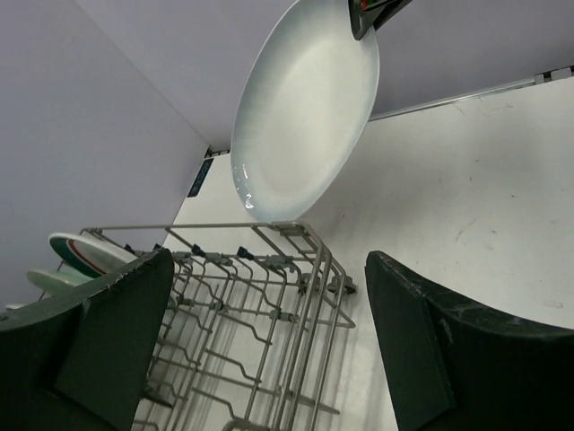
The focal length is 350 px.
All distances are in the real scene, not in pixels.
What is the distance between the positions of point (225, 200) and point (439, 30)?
0.460 meters

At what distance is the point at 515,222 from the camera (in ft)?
1.286

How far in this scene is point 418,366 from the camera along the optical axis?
0.092m

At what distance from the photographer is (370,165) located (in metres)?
0.552

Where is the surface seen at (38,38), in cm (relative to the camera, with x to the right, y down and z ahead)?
(-39.2, -29.2, 56.4)

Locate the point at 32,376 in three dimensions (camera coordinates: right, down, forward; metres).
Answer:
(-0.048, 0.030, 0.067)

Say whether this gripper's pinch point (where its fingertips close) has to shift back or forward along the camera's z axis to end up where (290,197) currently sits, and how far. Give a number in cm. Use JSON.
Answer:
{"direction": "forward", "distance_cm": 29.2}

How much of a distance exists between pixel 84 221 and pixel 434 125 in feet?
1.962

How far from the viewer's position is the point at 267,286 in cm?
52.8

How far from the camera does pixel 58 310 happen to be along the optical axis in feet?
0.266

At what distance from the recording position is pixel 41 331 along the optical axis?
7.0 cm

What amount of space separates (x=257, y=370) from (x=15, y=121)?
1.690ft

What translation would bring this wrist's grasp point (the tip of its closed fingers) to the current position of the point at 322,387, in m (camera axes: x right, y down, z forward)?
(0.054, 0.178, 0.255)

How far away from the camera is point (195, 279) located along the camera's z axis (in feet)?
1.972

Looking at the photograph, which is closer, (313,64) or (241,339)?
(313,64)

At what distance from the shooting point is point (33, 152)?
21.63 inches

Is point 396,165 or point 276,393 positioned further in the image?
point 396,165

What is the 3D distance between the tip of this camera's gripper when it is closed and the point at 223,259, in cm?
36.9

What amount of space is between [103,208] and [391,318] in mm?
638

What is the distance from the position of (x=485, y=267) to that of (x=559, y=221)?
0.288 feet

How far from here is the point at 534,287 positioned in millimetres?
349

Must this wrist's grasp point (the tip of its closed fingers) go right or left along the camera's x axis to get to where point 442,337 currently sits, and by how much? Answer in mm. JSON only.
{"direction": "right", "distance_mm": 42}

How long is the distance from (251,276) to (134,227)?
0.933 feet

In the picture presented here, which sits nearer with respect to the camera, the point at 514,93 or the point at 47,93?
the point at 514,93

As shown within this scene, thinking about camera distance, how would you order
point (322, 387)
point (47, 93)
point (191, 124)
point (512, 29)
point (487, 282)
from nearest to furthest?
point (487, 282) < point (322, 387) < point (512, 29) < point (47, 93) < point (191, 124)

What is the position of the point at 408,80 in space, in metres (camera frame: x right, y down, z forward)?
(0.214, -0.231, 0.584)

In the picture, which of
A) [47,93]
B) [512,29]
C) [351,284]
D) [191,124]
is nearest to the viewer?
[351,284]
